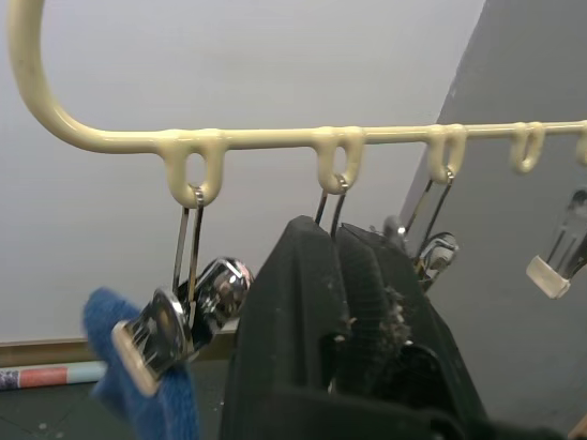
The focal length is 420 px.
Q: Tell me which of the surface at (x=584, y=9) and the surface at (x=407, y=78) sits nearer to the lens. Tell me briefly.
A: the surface at (x=584, y=9)
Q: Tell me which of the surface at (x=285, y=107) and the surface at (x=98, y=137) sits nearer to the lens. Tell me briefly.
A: the surface at (x=98, y=137)
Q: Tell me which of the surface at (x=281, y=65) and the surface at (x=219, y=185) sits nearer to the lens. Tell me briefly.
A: the surface at (x=219, y=185)
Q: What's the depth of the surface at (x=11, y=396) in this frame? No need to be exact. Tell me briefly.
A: About 34 inches.
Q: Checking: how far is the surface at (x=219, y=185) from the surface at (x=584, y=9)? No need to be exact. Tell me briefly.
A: Roughly 29 inches in a straight line.
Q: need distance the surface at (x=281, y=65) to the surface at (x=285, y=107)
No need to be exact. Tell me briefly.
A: Roughly 3 inches.
